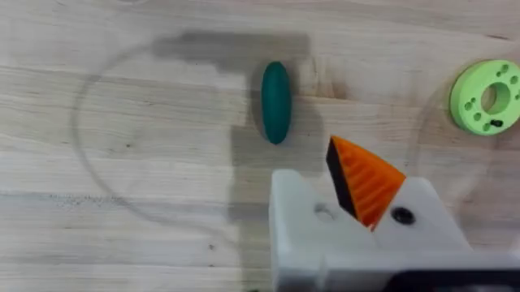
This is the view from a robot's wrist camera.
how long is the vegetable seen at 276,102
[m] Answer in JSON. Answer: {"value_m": 0.089}
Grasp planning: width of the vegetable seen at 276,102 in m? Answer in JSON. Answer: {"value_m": 0.034}
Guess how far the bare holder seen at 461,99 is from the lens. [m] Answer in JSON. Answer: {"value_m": 0.358}
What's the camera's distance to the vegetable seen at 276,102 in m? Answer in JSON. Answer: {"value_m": 0.316}
